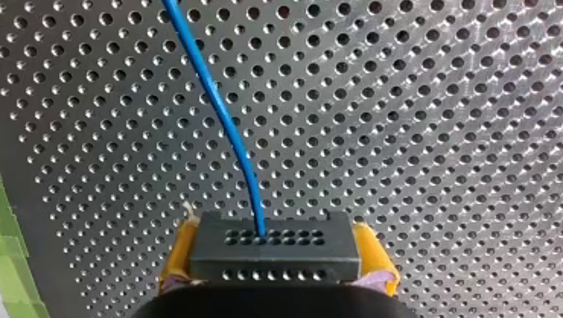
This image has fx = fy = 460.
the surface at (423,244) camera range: 42.0 centimetres
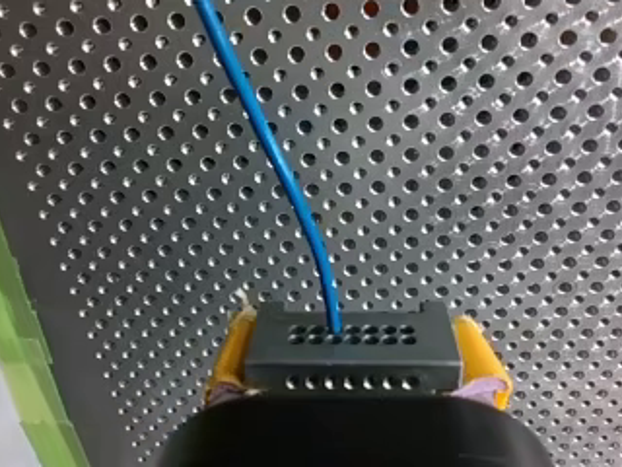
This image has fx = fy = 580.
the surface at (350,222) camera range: 36.7 centimetres
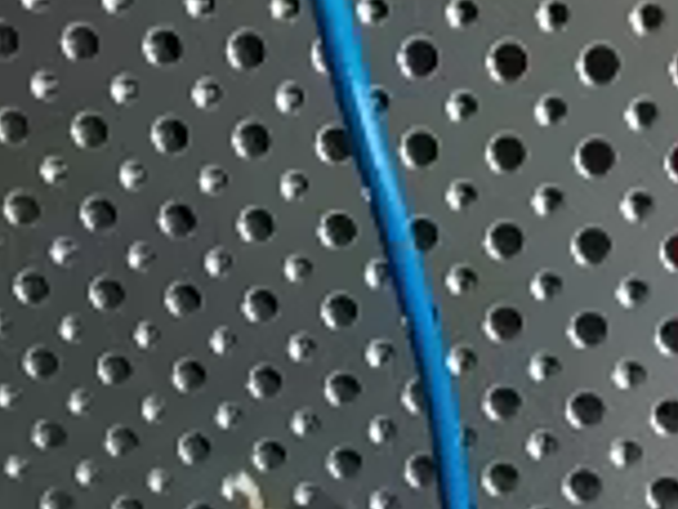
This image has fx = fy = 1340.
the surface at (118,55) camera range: 32.3 centimetres
